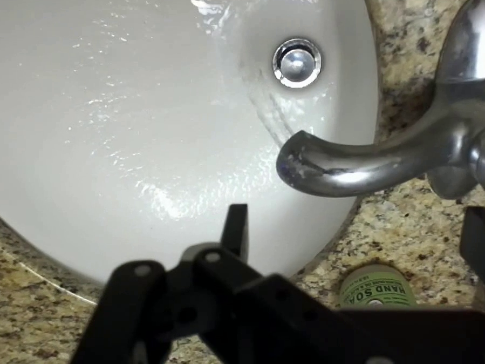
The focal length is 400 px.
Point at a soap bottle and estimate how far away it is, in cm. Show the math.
Position in the image: (376, 288)
Opposite edges: (340, 285), (410, 285)
Span in the image = 410 - 340 = 70 px
Real span ~ 6.3 cm
Depth = focal length * real span / span in the image = 400 * 6.3 / 70 = 36.0 cm
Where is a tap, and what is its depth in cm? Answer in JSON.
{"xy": [441, 139], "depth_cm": 24.3}
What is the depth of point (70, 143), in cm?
39.9
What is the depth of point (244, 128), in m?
0.450
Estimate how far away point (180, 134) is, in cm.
43.8
